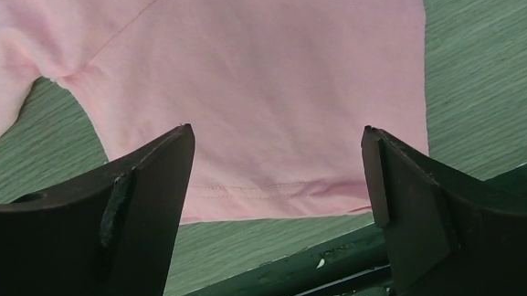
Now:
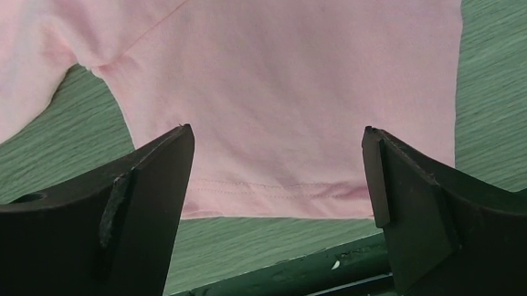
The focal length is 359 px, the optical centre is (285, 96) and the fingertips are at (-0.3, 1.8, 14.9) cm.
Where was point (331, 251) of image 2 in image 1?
[315, 250]
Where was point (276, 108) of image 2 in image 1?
[247, 109]
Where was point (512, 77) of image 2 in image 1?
[479, 64]
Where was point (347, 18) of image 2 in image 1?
[311, 14]
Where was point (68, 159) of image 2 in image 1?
[41, 173]
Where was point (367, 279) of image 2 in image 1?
[352, 275]
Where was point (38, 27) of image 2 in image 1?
out of view
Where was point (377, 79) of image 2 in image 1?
[346, 74]
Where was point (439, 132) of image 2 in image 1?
[411, 123]
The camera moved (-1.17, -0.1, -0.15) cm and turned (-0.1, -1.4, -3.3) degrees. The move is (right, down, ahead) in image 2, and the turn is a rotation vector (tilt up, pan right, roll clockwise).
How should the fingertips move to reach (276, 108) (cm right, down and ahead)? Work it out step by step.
Match in image 1: (247, 109)
Lens distortion: small
Without the rotation = (247, 109) rotated by (0.1, 1.4, 3.3) degrees = (255, 106)
Parallax in x = 255 - 276 = -21 px
Pixels from centre = 255 - 285 = -30 px
Depth = (focal length · move right - pixels from centre · move ahead) / parallax = (359 · (-1.17) - (-30) · (-0.15)) / (-21) = (-420.03 - 4.5) / (-21) = -424.53 / (-21) = 20.2 cm
Right of the camera = (x - centre x) · depth / focal length = (276 - 285) · 20.2 / 359 = -0.5 cm
Down from the camera = (y - centre y) · depth / focal length = (108 - 96) · 20.2 / 359 = 0.7 cm
Offset = (right, down, depth) - fingertips = (-0.5, 0.7, 20.2) - (-0.3, 1.8, 14.9) = (-0.2, -1.1, 5.3) cm
Would closing now pinch that exact spot? no
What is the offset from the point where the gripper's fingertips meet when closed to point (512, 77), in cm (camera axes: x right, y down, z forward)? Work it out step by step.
Match in image 1: (479, 64)
Lens distortion: small, but the parallax is too slight for a reliable depth
Estimated depth ≈ 17.9 cm
Right of the camera ≈ 11.5 cm
Down from the camera ≈ -1.0 cm
Offset = (right, down, depth) - fingertips = (11.5, -1.0, 17.9) - (-0.3, 1.8, 14.9) = (11.8, -2.8, 3.0) cm
Would closing now pinch that exact spot? no
